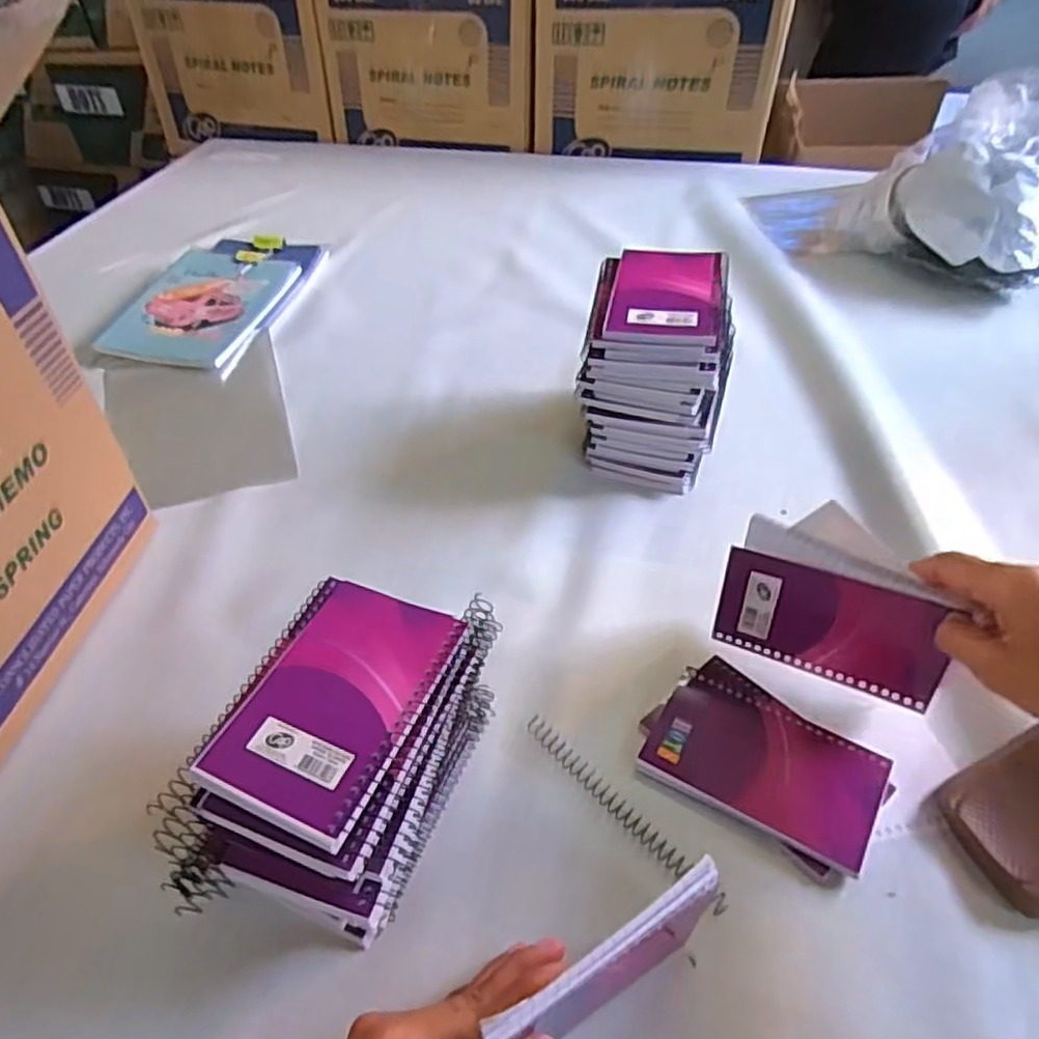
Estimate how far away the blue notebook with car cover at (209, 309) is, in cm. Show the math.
Opposite edges: (92, 350), (301, 269)
True span ≈ 26.0 cm
Apparent span = sqrt((301 - 92)^2 + (350 - 269)^2) = 224 px
Focal length ≈ 720 px
Depth = focal length * true span / apparent span = 720 * 26.0 / 224 = 83.6 cm
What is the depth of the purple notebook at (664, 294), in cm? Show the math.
Opposite edges: (608, 299), (727, 299)
True span ≈ 9.3 cm
Apparent span = 727 - 608 = 119 px
Depth = focal length * true span / apparent span = 720 * 9.3 / 119 = 56.3 cm
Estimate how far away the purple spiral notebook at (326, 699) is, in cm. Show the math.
Opposite edges: (388, 595), (257, 816)
True span ≈ 12.8 cm
Apparent span = sqrt((388 - 257)^2 + (816 - 595)^2) = 257 px
Depth = focal length * true span / apparent span = 720 * 12.8 / 257 = 35.9 cm
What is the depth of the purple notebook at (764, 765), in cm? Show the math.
Opposite edges: (642, 720), (870, 842)
True span ≈ 15.8 cm
Apparent span = sqrt((870 - 642)^2 + (842 - 720)^2) = 259 px
Depth = focal length * true span / apparent span = 720 * 15.8 / 259 = 43.9 cm
